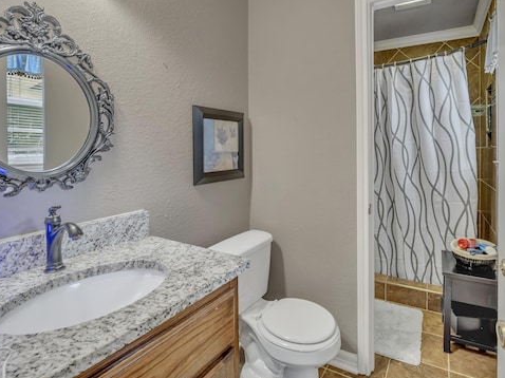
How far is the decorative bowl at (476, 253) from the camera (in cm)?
172.8
